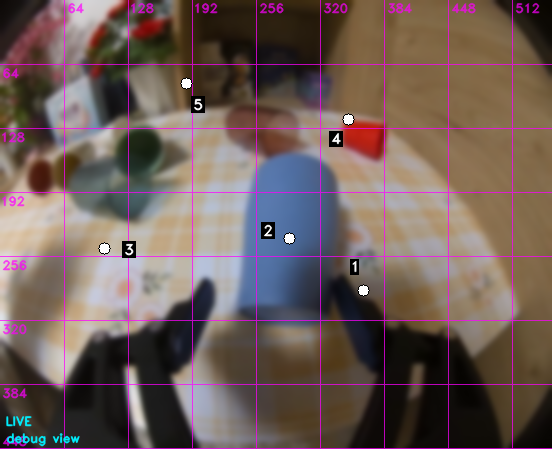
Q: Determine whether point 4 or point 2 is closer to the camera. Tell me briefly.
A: point 2
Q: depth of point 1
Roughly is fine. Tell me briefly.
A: 0.15 meters from the camera.
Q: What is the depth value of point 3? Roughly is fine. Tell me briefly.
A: Depth: 0.17 meters.
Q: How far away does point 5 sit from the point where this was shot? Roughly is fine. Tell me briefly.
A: Its depth is about 0.42 meters.
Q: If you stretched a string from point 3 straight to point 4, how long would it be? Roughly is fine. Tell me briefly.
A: About 0.55 meters apart.
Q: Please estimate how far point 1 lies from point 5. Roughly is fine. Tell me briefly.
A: approx 0.58 meters
